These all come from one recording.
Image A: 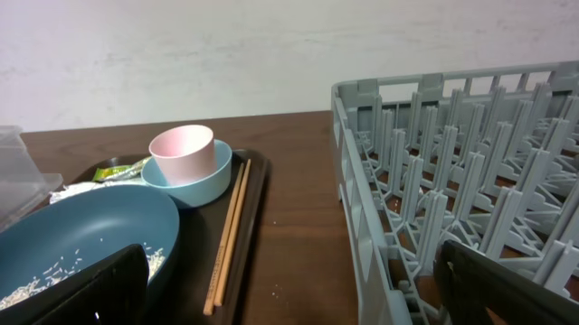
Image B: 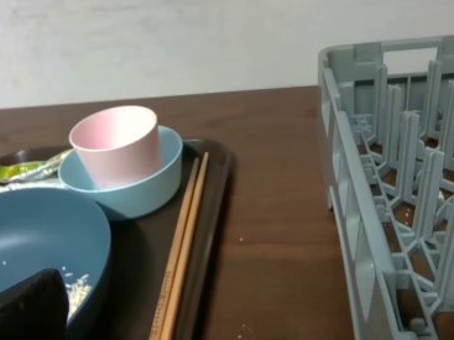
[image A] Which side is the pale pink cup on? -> left
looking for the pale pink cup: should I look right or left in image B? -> left
